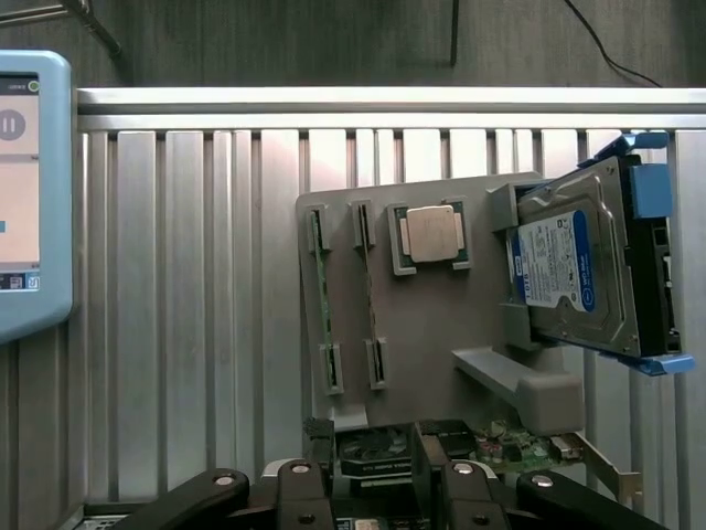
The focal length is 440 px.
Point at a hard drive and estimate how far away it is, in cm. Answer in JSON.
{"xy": [589, 258], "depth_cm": 24.2}
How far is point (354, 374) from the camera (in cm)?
35.1
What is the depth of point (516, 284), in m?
0.339
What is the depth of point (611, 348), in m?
0.231
